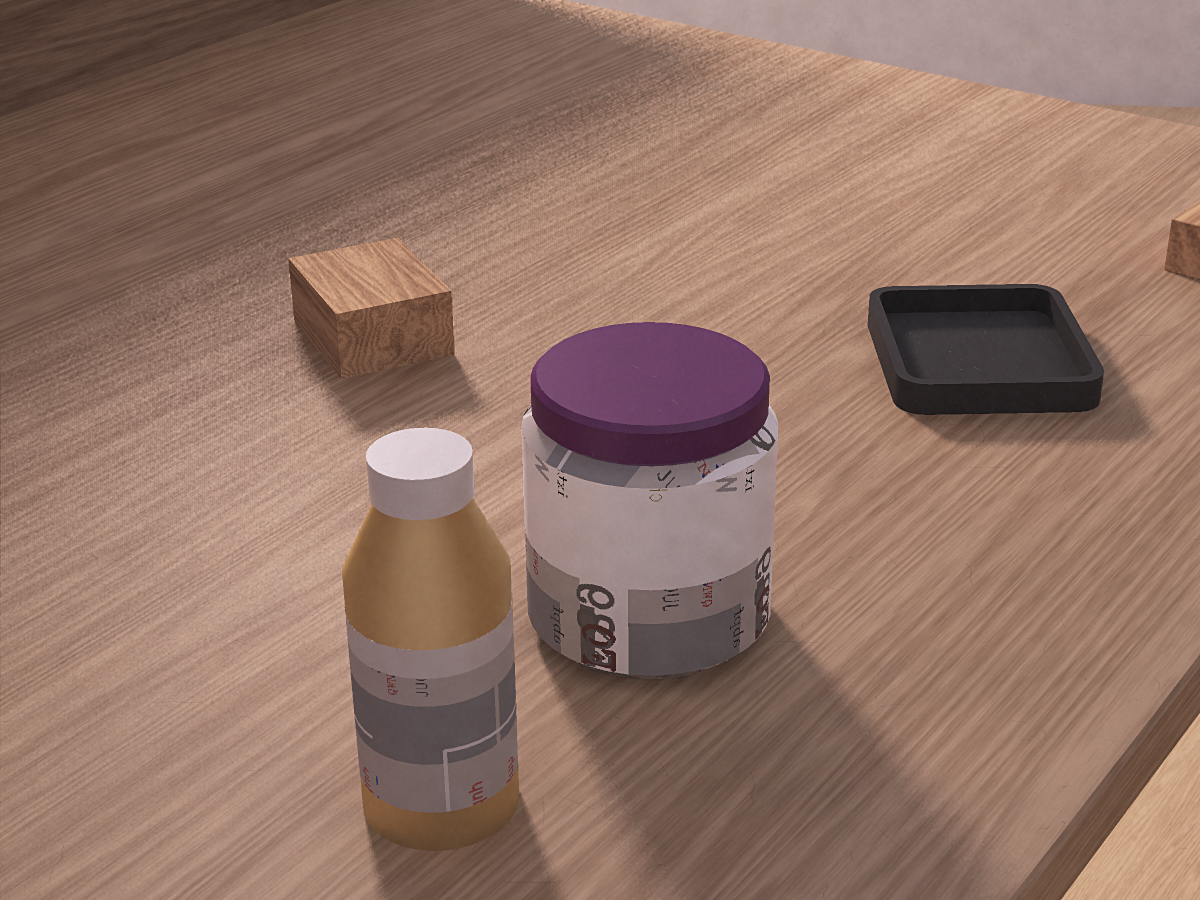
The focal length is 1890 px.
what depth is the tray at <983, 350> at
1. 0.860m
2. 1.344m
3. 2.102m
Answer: 1
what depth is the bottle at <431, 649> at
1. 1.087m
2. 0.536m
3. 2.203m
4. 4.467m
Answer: 2
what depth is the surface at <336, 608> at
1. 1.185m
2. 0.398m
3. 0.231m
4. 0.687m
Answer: 4
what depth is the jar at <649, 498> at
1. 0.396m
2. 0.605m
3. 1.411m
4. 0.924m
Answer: 2
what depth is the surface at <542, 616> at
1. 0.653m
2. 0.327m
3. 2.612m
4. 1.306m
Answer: 1
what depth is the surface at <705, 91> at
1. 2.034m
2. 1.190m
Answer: 2
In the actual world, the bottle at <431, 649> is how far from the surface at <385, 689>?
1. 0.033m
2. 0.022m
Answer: 2
